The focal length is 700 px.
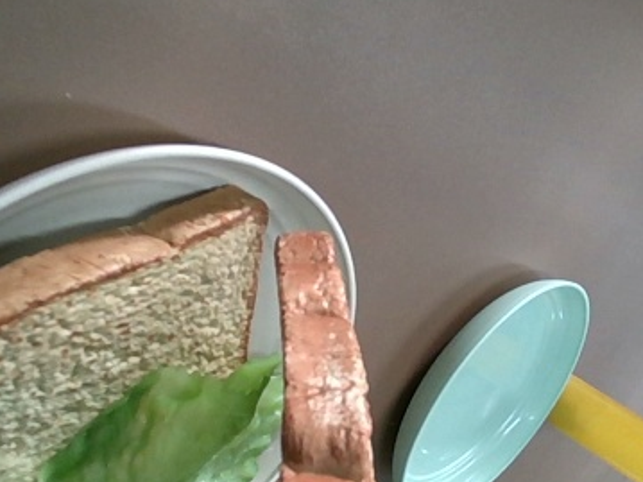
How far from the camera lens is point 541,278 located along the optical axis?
0.471 metres

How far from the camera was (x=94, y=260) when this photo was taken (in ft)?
0.648

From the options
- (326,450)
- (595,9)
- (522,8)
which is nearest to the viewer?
(326,450)

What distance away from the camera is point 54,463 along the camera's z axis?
0.696 feet

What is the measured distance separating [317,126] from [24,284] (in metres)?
0.127

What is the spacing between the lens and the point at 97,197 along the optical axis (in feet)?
0.674

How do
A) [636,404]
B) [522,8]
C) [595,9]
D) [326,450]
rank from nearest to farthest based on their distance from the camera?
[326,450]
[522,8]
[595,9]
[636,404]

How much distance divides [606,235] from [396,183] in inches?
10.64

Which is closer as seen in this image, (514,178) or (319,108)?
(319,108)

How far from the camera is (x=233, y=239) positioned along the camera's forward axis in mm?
231

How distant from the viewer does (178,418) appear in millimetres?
235

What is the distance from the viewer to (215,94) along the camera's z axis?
23.6cm

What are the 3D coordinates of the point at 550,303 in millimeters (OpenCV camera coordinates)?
(156, 43, 459)

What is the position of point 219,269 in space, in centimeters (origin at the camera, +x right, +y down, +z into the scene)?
(-3.3, 1.0, 23.2)

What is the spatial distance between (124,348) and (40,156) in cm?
6.0

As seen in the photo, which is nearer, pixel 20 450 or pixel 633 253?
pixel 20 450

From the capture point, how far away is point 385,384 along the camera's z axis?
1.303ft

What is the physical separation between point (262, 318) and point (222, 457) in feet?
0.184

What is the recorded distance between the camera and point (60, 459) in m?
0.214

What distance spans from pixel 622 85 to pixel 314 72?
0.816 ft

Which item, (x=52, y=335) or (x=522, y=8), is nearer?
(x=52, y=335)

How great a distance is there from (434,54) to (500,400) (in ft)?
1.007

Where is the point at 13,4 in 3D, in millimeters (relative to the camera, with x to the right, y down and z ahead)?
(-76, -58, 186)
